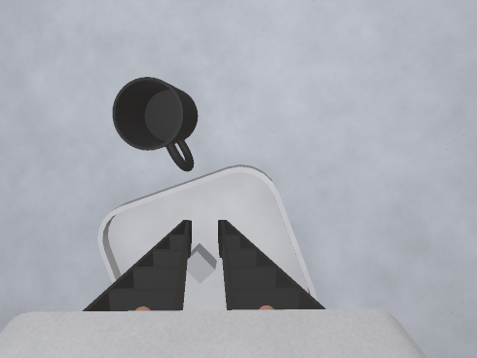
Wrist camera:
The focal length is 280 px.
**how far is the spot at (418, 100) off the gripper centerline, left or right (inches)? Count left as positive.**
-10.0

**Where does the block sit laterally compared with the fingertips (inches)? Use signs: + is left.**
+0.2

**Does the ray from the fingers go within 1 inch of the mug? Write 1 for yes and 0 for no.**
0

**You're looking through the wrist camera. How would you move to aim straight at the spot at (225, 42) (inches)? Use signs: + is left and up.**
-1.0, +4.8

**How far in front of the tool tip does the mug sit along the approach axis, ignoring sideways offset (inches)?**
9.1

